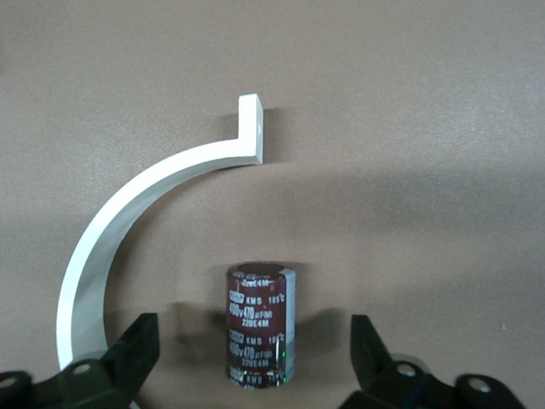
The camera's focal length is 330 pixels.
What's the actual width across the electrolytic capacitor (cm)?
2.7 cm.
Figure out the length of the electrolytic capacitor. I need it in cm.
4.9 cm.
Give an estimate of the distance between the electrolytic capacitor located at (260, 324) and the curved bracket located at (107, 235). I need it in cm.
7.4 cm.
